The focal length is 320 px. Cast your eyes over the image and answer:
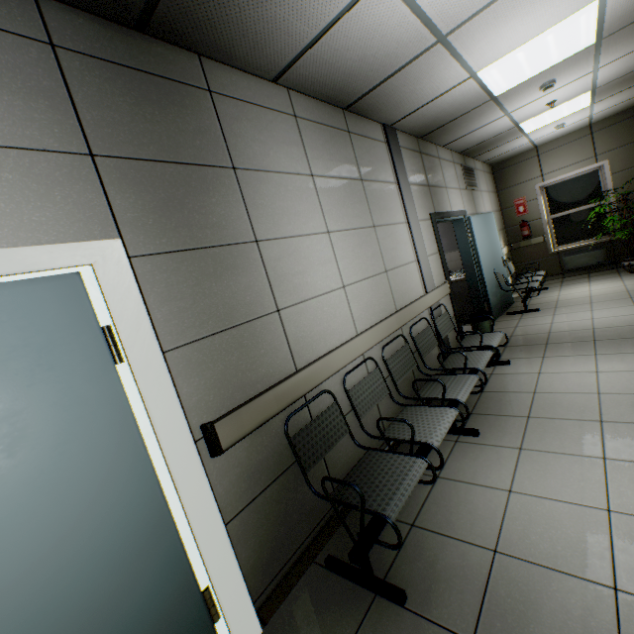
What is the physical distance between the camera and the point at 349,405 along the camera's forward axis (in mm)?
2605

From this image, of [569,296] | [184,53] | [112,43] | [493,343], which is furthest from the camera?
[569,296]

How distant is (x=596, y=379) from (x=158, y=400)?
3921mm

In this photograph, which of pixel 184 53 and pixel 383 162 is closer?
pixel 184 53

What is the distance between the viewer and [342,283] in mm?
2773

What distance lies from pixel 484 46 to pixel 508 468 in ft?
11.7

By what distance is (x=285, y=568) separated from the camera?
1934 millimetres

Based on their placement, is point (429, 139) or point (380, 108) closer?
point (380, 108)

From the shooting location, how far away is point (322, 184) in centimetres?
276

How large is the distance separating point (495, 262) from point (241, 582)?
22.1 feet

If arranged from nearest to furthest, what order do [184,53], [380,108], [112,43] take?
[112,43] < [184,53] < [380,108]

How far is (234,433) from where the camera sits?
5.75 feet

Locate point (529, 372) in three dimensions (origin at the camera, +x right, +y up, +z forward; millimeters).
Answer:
(2485, -655, 3707)

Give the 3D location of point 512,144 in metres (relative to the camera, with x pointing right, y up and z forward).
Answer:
(4.13, 3.65, 6.69)

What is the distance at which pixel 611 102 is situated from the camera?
5.79 meters

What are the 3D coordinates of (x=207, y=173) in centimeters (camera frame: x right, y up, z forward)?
(-66, 87, 192)

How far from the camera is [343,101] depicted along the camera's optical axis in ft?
9.91

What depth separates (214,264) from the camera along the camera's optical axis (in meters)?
1.87

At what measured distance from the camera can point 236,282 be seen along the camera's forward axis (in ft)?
6.44

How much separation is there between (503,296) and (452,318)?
8.83 ft

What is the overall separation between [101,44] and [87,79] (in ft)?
0.79

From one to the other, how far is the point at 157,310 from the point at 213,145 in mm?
1124
